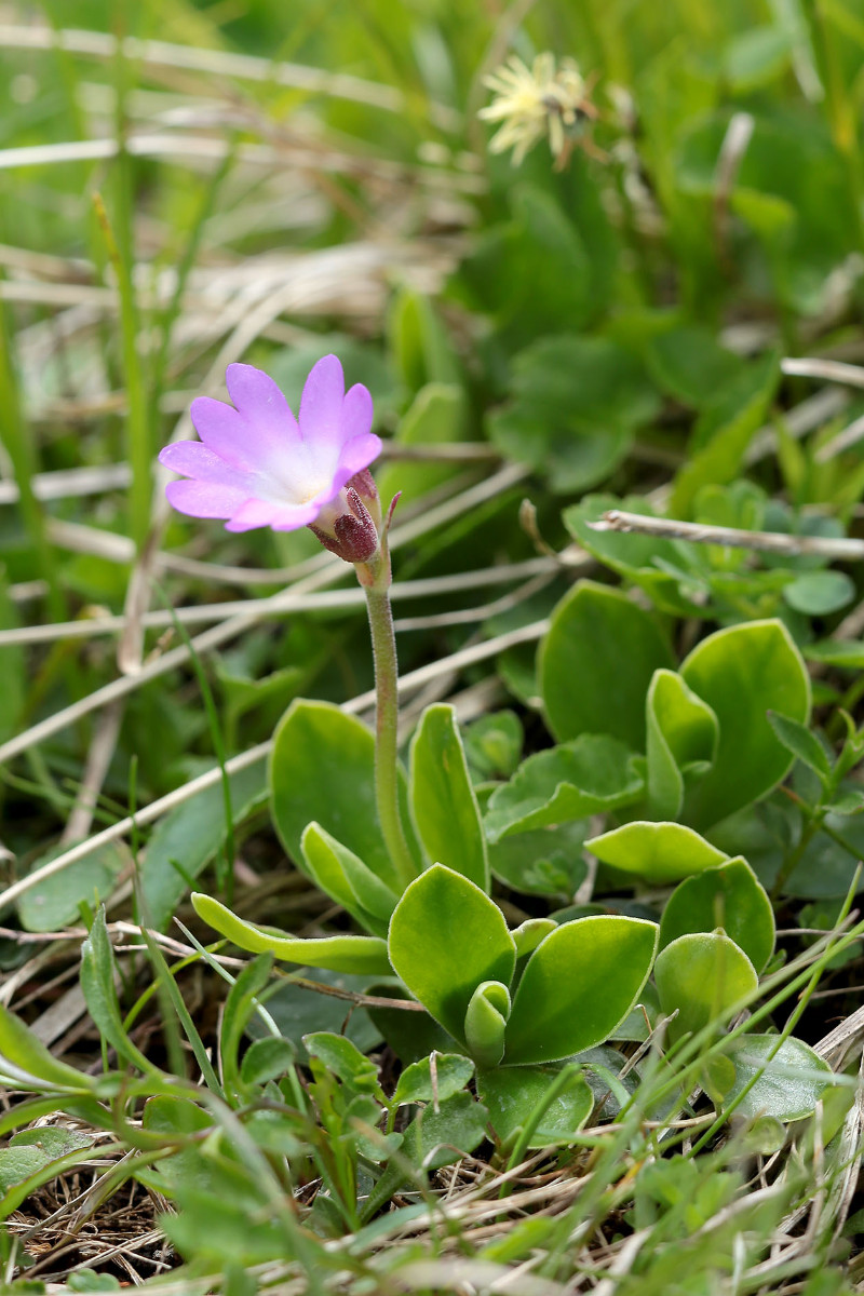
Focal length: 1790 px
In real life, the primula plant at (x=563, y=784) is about 4 inches long.
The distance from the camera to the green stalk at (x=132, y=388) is 9 inches.
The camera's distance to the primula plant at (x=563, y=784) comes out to 7 inches.
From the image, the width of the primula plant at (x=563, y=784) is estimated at 2 inches.
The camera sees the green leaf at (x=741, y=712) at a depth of 8 inches.
